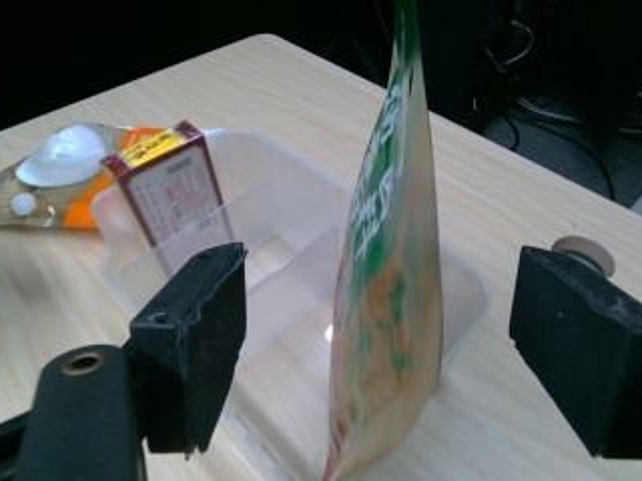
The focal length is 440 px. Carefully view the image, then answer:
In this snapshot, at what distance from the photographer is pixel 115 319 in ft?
1.100

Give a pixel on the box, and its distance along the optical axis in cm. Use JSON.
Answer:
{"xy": [171, 197], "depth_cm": 28.5}

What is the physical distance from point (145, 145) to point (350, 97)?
322mm

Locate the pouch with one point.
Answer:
(390,271)

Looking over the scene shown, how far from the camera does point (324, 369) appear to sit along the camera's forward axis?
11.71 inches

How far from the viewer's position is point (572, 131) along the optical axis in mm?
1647

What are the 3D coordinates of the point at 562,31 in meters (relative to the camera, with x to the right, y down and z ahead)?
(0.893, -0.775, 1.568)

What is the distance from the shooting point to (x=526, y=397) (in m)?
0.279

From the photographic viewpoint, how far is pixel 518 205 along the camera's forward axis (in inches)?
15.73

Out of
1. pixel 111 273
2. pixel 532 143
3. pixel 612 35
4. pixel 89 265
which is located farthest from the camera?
pixel 532 143

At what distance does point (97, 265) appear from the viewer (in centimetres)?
37.3

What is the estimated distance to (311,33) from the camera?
4.462ft

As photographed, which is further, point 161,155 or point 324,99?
point 324,99

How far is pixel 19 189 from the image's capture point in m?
0.404

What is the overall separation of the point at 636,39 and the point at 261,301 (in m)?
1.432

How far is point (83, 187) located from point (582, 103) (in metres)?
1.636

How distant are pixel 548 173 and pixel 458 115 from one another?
3.802ft

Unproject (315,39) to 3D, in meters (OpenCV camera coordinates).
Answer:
(-0.015, -0.650, 1.403)

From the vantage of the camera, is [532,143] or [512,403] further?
[532,143]
